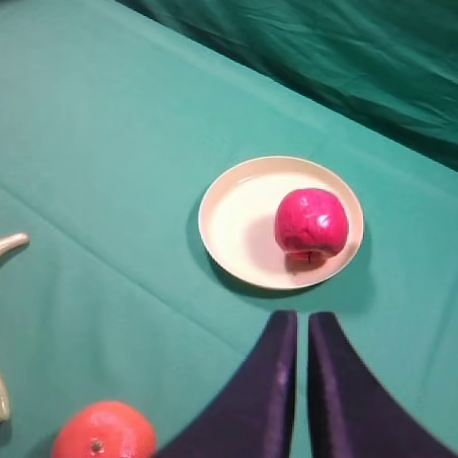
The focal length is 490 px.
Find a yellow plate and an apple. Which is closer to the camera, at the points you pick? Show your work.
Yellow plate: pixel (235, 210), depth ≈ 56.6 cm
Apple: pixel (310, 224), depth ≈ 47.6 cm
Depths: 47.6 < 56.6
Closer: apple
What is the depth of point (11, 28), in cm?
72.8
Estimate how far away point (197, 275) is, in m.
0.521
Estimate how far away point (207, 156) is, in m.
0.622
